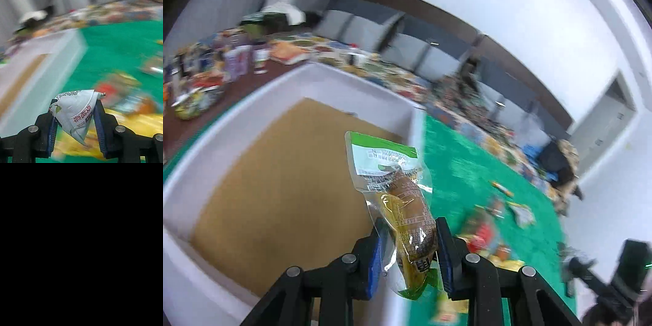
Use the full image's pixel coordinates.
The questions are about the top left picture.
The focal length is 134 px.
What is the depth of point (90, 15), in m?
1.201
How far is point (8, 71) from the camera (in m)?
0.598
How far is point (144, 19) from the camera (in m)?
0.743
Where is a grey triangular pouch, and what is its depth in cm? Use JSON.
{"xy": [76, 112], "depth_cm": 10.3}
